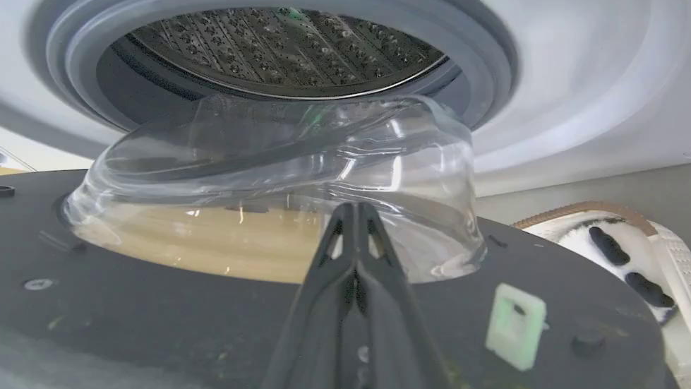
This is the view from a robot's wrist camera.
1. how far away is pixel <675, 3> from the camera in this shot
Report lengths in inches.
Around 5.4 inches.
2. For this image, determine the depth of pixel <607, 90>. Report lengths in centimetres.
Around 23.4 centimetres.
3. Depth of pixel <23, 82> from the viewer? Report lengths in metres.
Around 0.228 metres.
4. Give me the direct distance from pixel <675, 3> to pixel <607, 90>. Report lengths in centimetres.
Around 10.6 centimetres.
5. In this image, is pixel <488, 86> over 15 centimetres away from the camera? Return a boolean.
True
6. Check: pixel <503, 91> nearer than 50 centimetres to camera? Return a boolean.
True
